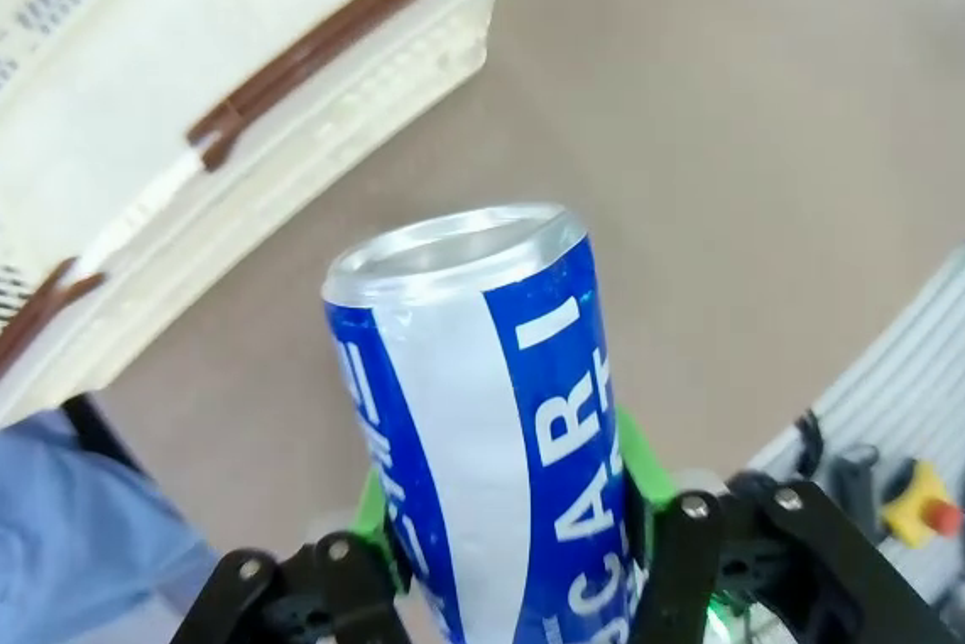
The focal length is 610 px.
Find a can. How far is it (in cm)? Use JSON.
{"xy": [465, 320], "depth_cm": 9.4}
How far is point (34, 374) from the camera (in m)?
0.237
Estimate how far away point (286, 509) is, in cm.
41.4
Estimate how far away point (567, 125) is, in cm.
42.0
